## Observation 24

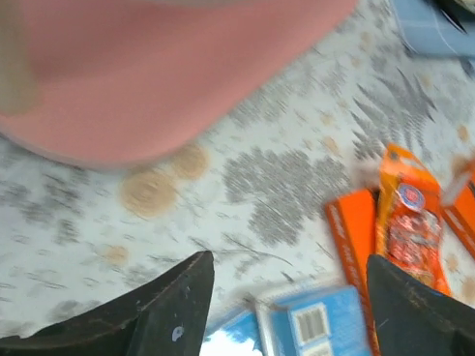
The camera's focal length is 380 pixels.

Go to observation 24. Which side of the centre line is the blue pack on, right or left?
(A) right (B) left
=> A
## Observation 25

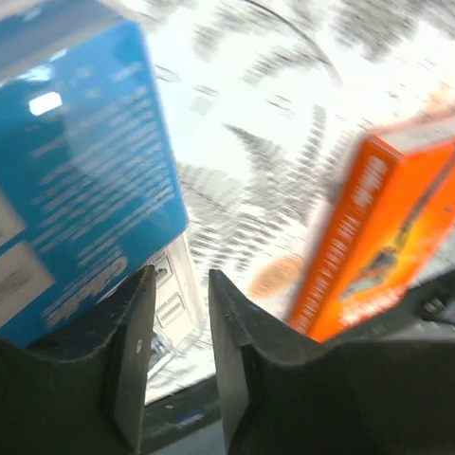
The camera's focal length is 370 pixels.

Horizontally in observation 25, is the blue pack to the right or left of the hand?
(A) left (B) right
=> A
